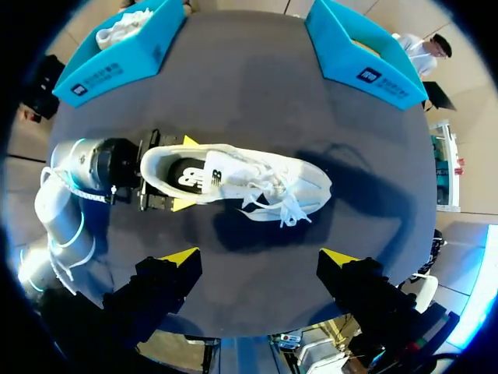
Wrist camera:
Input: How much jaw opening does the shoe tongue require, in millimeters? No need to be exact.
Output: 56
Input: How far from the camera would you say the shoe tongue is, in millimeters? No need to be exact.
Output: 190
